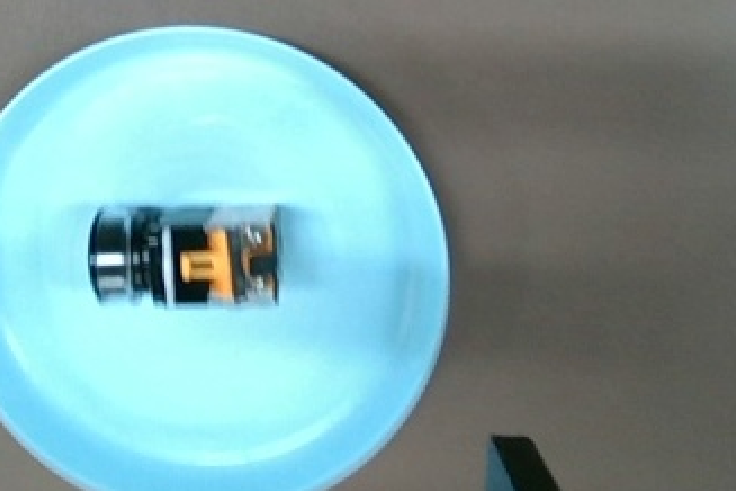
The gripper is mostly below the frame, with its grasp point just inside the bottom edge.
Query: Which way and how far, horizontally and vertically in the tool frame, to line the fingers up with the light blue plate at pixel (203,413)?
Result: 0.9in to the left / 2.2in down
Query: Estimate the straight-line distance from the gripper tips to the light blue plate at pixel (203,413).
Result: 7.3in
